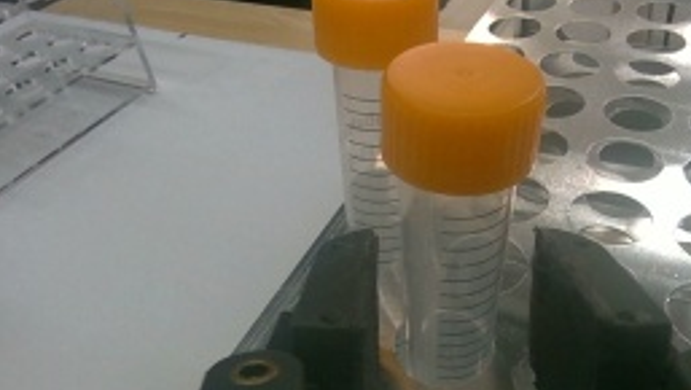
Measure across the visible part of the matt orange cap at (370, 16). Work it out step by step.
Actual size: about 2.0 cm
Endpoints: (313, 16), (436, 16)
Size in pixels = 436 - 313 = 123 px
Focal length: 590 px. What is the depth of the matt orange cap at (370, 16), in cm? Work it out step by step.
Distance = focal length * actual size / size in pixels = 590 * 2.0 / 123 = 9.6 cm
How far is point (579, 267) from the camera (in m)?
0.085
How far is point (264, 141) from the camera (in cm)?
29.9
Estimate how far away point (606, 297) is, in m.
0.077
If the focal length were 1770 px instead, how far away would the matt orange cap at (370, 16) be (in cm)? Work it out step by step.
Distance = focal length * actual size / size in pixels = 1770 * 2.0 / 123 = 28.8 cm
